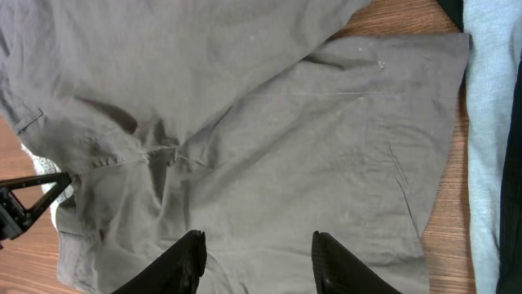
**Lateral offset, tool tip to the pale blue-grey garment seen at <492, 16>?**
Right: 15.2 cm.

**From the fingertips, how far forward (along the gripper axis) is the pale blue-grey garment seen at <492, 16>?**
12.1 cm.

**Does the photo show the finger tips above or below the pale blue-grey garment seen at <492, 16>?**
Below.

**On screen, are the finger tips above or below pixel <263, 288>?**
Above.

